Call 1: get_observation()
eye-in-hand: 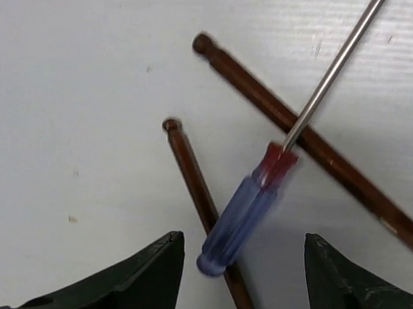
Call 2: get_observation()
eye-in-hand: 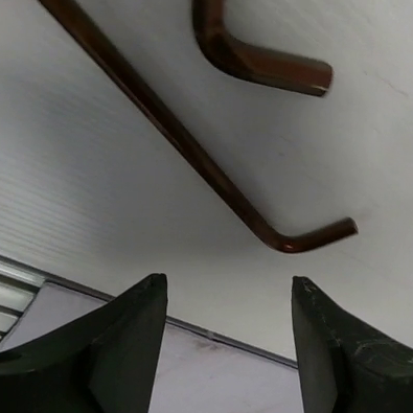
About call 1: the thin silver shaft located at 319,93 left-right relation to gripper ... right
